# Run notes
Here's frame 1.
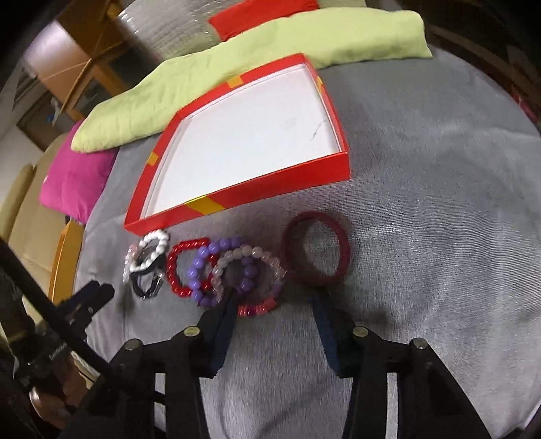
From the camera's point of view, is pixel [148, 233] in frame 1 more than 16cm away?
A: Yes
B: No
A
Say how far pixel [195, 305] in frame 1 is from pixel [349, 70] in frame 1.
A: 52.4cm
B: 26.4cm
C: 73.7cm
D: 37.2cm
D
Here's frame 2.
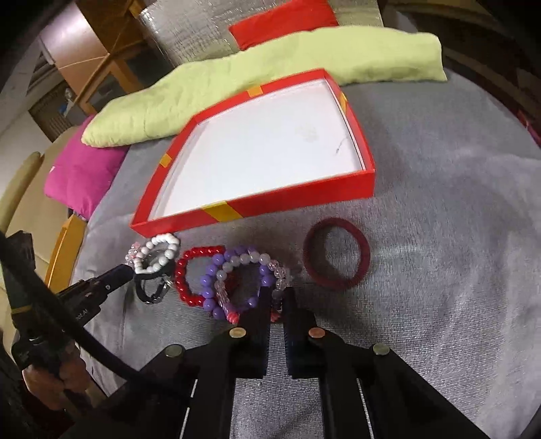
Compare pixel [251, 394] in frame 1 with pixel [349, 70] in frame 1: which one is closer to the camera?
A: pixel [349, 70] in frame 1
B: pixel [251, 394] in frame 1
B
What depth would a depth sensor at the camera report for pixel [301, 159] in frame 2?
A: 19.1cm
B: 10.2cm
A
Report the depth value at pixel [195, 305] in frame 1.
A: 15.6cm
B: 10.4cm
A
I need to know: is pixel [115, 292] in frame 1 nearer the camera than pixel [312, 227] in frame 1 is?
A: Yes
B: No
B
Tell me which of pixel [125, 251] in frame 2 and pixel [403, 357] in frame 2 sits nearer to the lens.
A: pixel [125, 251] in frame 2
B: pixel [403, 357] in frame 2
B
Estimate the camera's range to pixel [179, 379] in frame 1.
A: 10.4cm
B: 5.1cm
B
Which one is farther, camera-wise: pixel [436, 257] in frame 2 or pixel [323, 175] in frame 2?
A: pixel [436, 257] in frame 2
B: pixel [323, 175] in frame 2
B
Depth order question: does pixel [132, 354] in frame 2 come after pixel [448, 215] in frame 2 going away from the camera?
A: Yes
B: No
A
